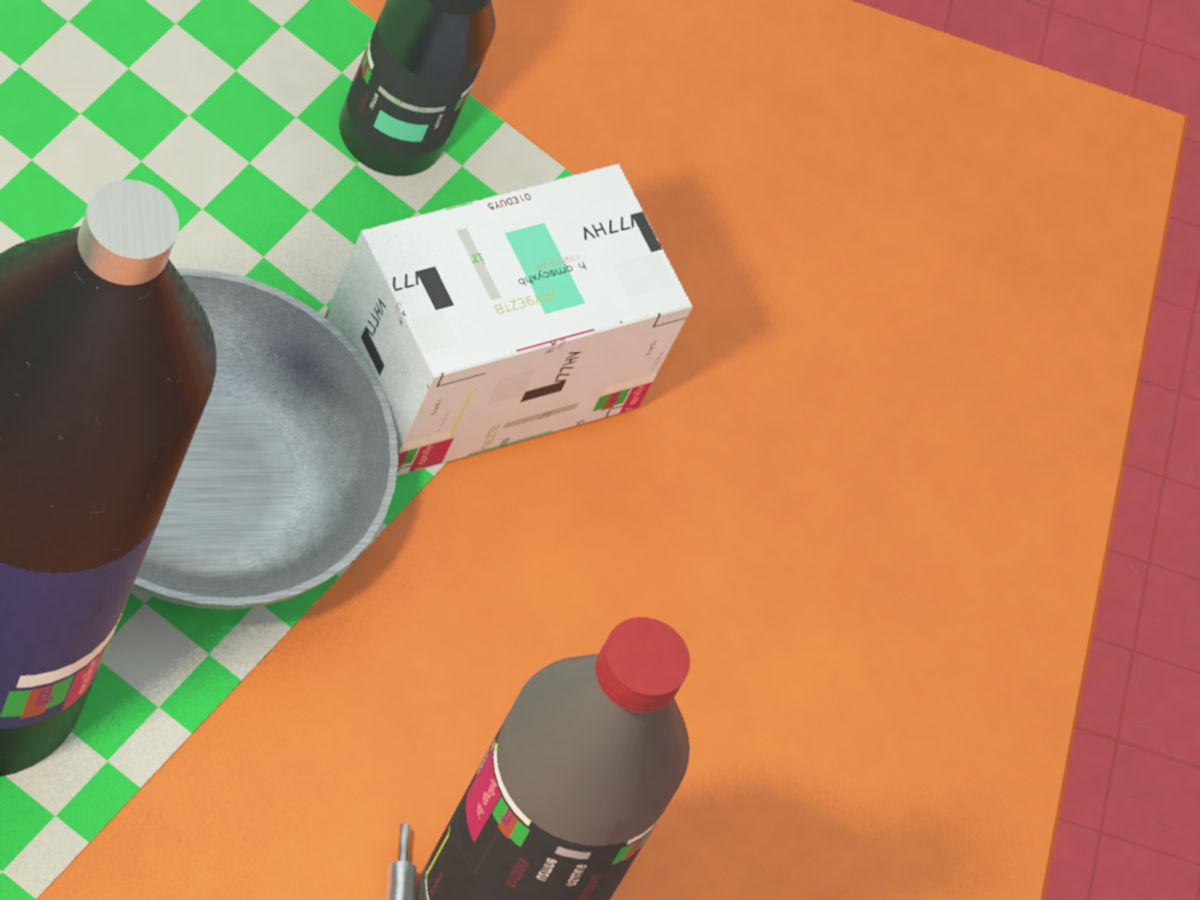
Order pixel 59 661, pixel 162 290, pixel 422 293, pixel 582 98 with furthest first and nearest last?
pixel 582 98, pixel 422 293, pixel 59 661, pixel 162 290

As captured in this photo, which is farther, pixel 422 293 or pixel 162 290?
pixel 422 293

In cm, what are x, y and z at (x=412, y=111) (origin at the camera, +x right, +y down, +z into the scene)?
(-7.3, -13.2, 213.7)

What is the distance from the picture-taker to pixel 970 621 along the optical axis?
2.144m

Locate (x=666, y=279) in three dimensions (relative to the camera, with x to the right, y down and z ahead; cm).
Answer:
(2.5, -6.5, 209.0)

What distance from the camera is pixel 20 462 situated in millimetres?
1807

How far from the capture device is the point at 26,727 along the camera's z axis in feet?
6.444

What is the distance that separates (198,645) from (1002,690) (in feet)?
1.047

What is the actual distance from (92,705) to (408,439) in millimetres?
162

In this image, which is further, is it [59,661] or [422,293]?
[422,293]

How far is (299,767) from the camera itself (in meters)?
2.031

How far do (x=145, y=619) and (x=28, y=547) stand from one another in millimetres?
199

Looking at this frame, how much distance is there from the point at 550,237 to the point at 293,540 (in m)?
0.151

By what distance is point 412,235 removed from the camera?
6.786ft

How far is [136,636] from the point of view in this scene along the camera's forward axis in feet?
6.690

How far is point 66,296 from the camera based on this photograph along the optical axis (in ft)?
5.816

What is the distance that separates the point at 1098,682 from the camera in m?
2.947

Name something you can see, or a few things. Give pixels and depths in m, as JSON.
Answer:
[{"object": "plug", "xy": [401, 870], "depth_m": 2.009}]
